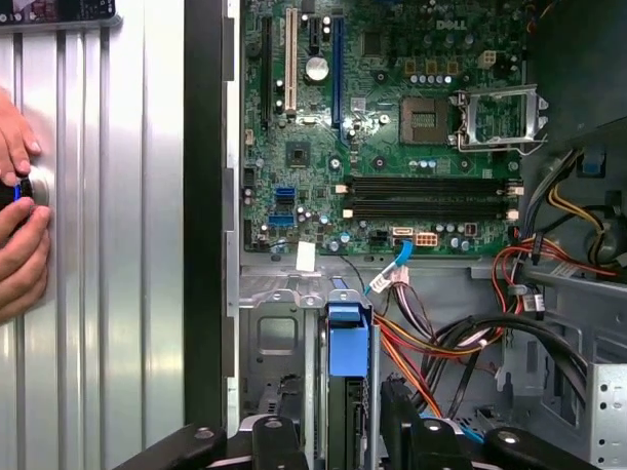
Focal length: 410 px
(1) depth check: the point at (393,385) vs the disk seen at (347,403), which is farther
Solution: The disk seen at (347,403).
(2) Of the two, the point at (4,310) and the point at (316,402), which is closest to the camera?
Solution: The point at (316,402).
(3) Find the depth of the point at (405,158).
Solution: Approx. 36.0 centimetres.
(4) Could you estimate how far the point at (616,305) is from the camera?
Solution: Approx. 24.5 centimetres.
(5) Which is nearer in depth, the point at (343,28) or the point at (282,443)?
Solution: The point at (282,443).
